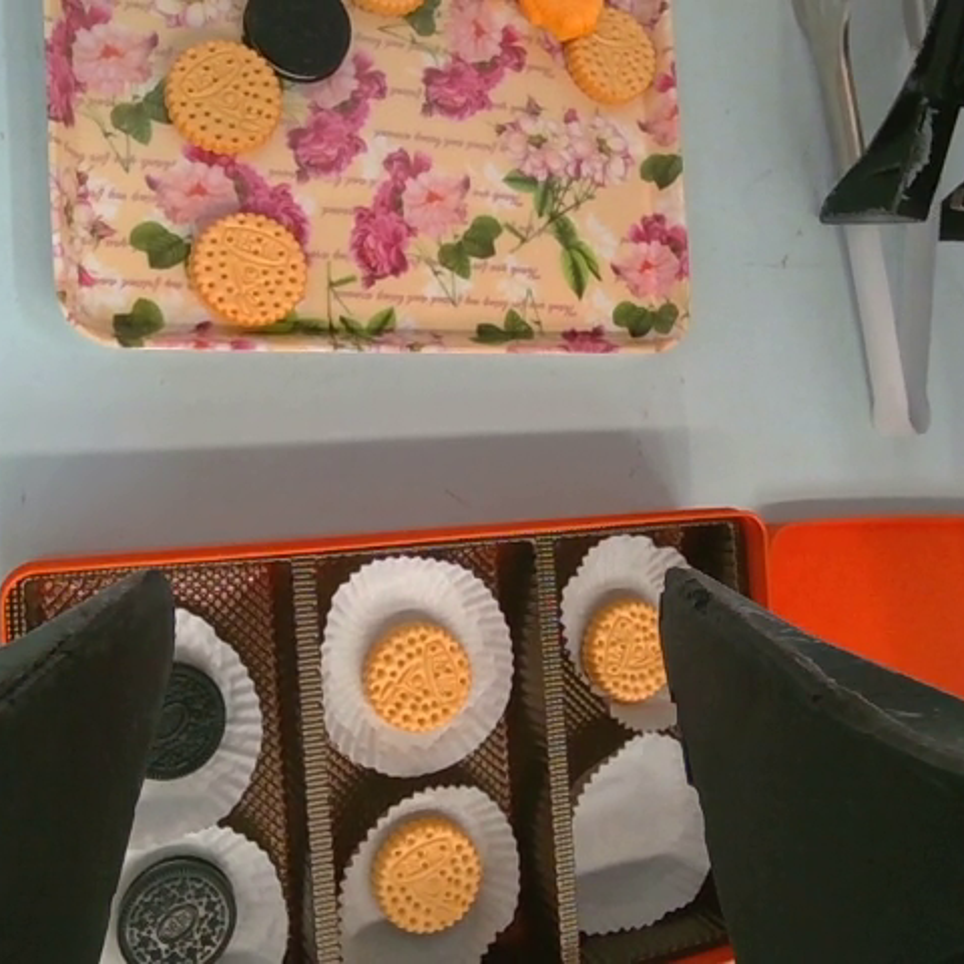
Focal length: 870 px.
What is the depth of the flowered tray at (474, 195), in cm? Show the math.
Actual span ~ 29.7 cm
Edges: (53, 176), (681, 176)
Span in the image = 681 - 53 = 628 px
Distance from the camera = focal length * actual span / span in the image = 870 * 29.7 / 628 = 41.1 cm
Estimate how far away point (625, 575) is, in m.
0.417
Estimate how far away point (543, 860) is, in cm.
37.5
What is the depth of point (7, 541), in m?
0.341
